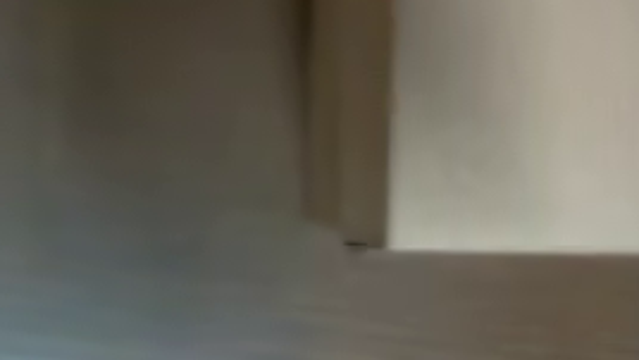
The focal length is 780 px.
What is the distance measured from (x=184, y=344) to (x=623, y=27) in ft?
0.63

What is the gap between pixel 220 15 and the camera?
0.30m

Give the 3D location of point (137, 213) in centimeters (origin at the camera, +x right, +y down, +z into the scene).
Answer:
(-6.7, 1.3, 29.4)

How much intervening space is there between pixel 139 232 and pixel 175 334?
41mm

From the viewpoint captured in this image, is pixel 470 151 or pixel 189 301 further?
pixel 189 301

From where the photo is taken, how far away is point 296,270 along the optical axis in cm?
31.0

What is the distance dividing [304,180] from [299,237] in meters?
0.02

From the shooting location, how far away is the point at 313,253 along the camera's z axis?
312mm

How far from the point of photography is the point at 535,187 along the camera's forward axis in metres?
0.23

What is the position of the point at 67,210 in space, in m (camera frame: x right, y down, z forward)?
(-0.091, 0.012, 0.288)

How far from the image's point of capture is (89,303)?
0.948ft

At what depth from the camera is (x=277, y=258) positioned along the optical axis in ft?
1.01

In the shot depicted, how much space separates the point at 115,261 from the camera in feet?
0.96

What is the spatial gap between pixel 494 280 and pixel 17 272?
191 millimetres

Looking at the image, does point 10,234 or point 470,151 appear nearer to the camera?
point 470,151

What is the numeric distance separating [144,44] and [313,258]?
0.10 meters

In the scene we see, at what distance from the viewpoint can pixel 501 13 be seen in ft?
0.73

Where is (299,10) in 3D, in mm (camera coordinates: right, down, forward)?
(-7, -67, 314)

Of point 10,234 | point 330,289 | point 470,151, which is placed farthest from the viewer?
point 330,289

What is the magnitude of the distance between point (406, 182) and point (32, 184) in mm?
145

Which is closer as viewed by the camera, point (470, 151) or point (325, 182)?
point (470, 151)

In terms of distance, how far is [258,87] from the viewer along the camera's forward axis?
308 mm

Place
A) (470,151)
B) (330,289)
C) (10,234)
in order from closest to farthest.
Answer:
1. (470,151)
2. (10,234)
3. (330,289)
